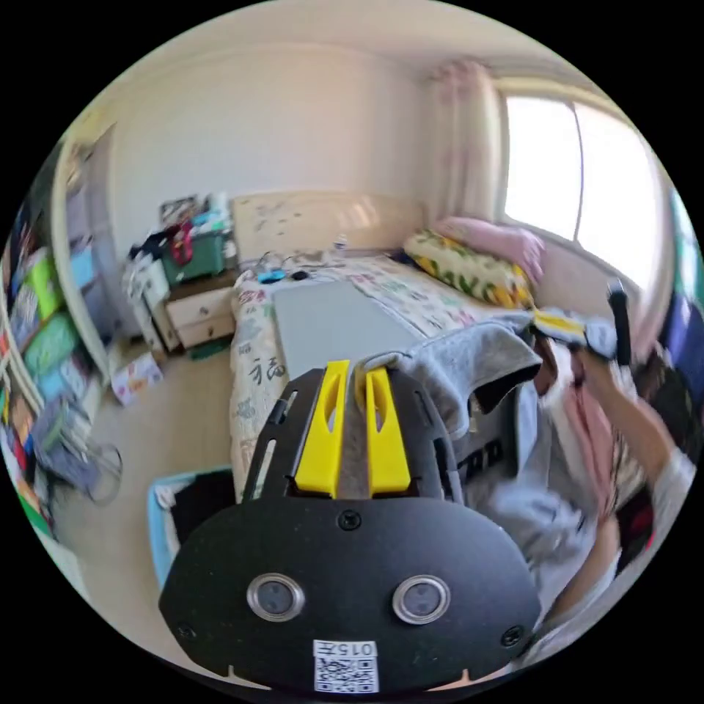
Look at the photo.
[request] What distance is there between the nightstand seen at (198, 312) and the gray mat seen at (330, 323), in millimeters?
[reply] 1081 millimeters
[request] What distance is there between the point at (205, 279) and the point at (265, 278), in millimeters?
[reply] 541 millimeters
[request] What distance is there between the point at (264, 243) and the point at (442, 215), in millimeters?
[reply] 1812 millimeters
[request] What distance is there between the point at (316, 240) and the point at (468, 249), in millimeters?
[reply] 1337 millimeters
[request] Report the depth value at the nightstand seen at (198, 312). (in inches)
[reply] 46.3 inches
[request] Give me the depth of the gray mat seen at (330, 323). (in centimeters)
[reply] 81.4 centimeters
